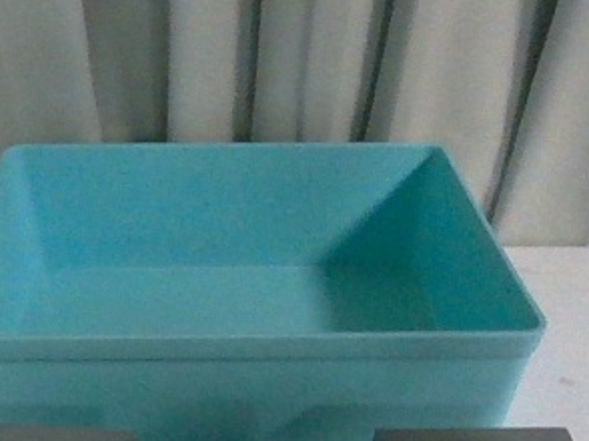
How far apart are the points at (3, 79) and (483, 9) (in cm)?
33.6
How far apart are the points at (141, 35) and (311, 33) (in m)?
0.124
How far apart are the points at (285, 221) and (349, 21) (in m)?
0.143
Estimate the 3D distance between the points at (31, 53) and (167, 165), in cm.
11.5
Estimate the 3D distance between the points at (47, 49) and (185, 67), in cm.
9.5
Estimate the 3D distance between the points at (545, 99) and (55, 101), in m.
0.356
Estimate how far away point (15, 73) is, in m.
0.523
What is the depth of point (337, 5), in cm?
56.8
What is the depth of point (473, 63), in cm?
56.3
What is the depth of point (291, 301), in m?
0.562
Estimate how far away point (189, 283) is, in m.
0.540
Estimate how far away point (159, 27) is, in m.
0.548
